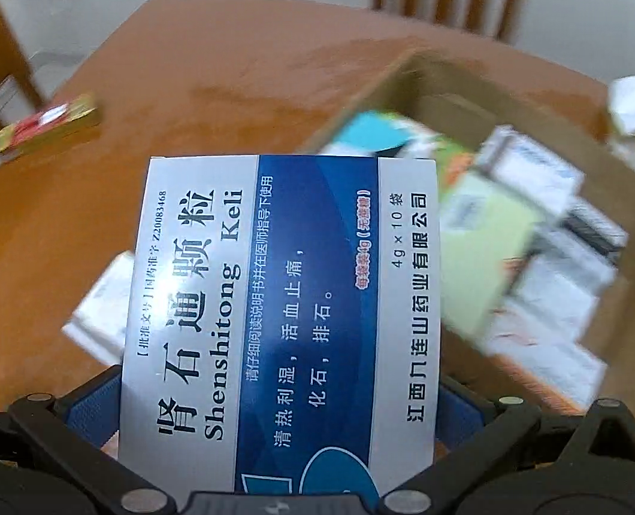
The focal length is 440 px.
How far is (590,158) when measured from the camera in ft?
1.02

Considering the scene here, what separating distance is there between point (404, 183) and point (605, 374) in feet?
0.85

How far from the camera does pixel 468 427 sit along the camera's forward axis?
0.314 ft

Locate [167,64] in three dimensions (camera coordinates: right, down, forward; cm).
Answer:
(-18.4, -24.6, 50.8)

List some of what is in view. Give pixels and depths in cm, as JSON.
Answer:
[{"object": "blue-and-white medicine box", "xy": [287, 301], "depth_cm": 11.5}]

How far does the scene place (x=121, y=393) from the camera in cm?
11.0

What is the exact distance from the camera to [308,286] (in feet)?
0.38

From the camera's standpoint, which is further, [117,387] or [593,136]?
[593,136]

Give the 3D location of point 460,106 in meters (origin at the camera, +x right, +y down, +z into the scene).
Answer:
(0.129, -0.134, 0.370)

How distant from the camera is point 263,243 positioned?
119 mm

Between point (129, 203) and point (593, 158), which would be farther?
point (129, 203)

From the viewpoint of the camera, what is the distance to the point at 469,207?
31.0 cm

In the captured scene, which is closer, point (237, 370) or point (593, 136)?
point (237, 370)

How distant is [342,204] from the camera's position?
12.0 centimetres

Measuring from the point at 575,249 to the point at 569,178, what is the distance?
0.06 metres

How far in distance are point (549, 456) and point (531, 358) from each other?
0.22 meters

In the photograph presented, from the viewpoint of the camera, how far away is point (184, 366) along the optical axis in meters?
0.11

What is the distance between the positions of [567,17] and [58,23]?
6.016 feet
